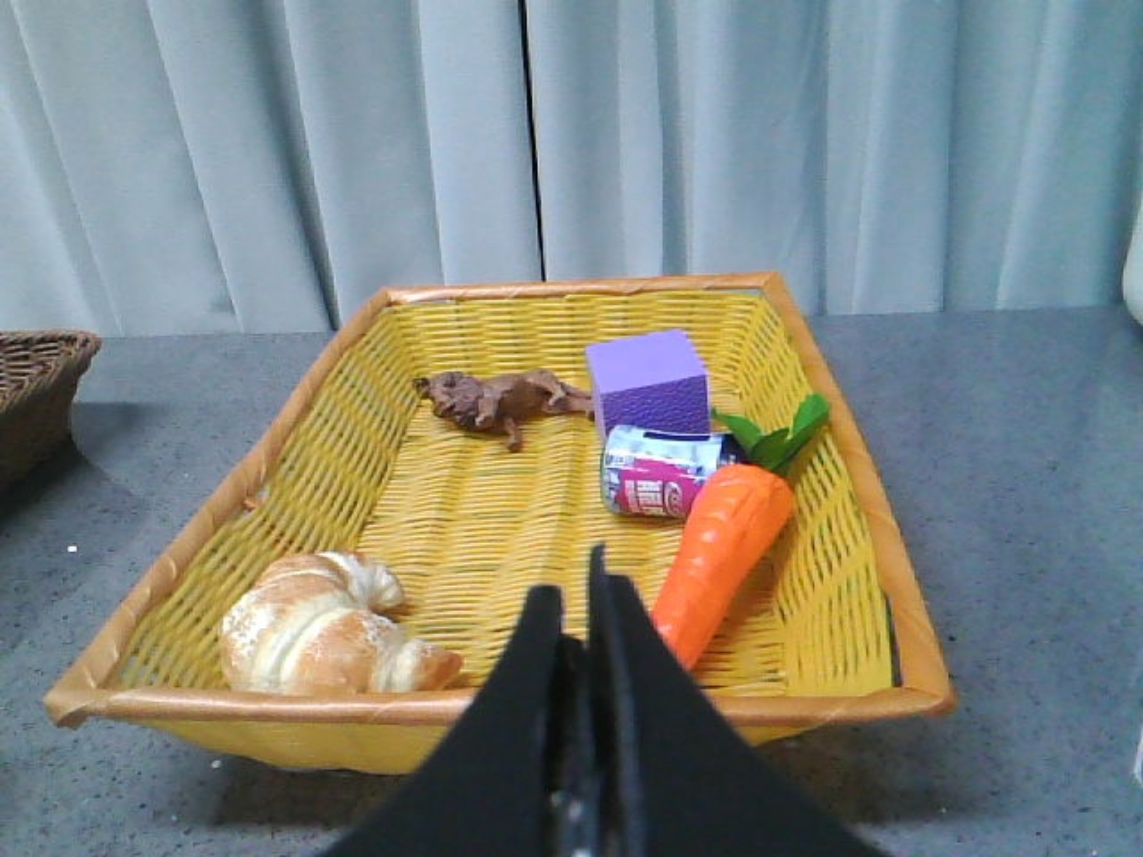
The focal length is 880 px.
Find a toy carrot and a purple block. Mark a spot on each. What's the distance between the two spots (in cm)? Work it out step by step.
Toy carrot: at (743, 504), depth ~ 38.1 cm
Purple block: at (649, 379), depth ~ 47.7 cm
Offset across the image ~ 6.5 cm
Depth offset = 47.7 - 38.1 = 9.6 cm
Total distance = sqrt(offset across the image**2 + depth offset**2) = sqrt(6.5**2 + 9.6**2) = 11.6 cm
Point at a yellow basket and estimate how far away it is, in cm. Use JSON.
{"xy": [827, 641], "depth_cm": 33.3}
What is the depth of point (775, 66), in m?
0.661
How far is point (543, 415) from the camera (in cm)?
56.7
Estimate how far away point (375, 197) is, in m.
0.736
